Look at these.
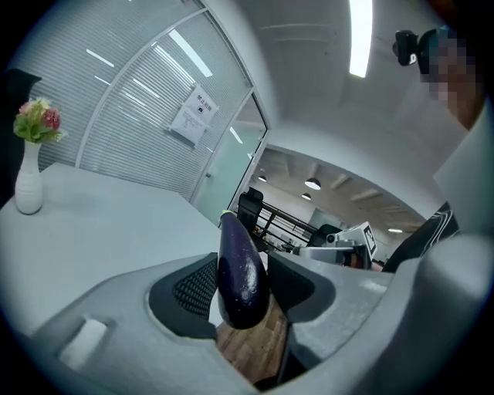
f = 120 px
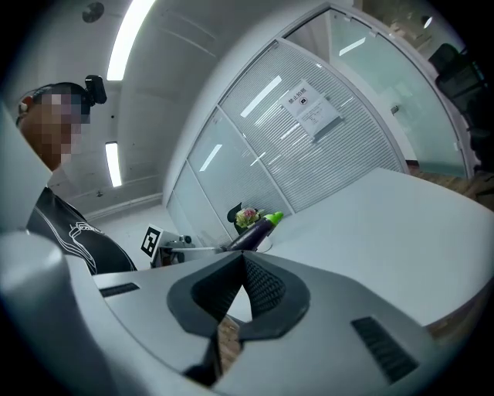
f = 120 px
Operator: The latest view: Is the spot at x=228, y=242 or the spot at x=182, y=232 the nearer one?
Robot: The spot at x=228, y=242.
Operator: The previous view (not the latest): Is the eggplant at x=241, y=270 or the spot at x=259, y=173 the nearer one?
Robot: The eggplant at x=241, y=270.
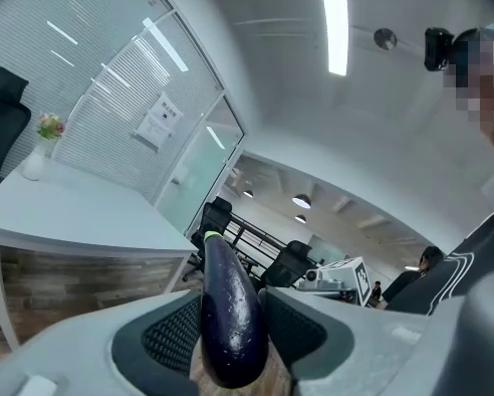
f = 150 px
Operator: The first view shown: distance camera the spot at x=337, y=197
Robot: Roughly 15.2 feet.
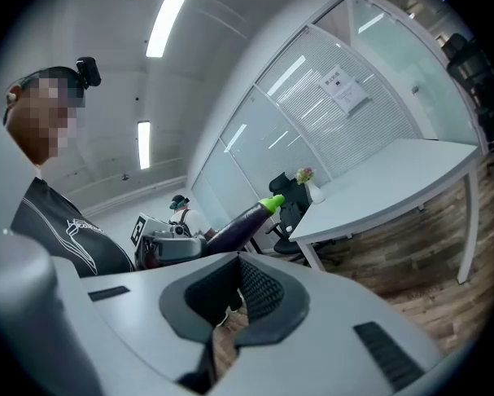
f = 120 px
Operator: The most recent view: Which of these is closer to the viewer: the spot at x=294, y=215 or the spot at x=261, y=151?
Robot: The spot at x=294, y=215.
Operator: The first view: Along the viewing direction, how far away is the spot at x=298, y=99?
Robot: Roughly 6.9 feet.
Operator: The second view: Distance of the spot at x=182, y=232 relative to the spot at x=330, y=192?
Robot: Roughly 11.5 feet.
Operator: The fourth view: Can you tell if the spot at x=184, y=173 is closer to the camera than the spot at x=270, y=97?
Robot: No.
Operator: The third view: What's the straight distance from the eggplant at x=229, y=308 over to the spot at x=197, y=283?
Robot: Roughly 7.1 feet.
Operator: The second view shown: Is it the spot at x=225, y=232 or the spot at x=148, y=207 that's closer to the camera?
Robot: The spot at x=225, y=232.
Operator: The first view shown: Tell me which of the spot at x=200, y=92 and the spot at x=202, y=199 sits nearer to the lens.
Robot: The spot at x=200, y=92.
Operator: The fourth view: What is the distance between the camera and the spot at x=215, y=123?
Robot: Roughly 6.8 feet.
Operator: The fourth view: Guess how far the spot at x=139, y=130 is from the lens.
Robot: Roughly 4.6 feet.
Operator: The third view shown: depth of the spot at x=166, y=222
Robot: Roughly 3.4 feet.
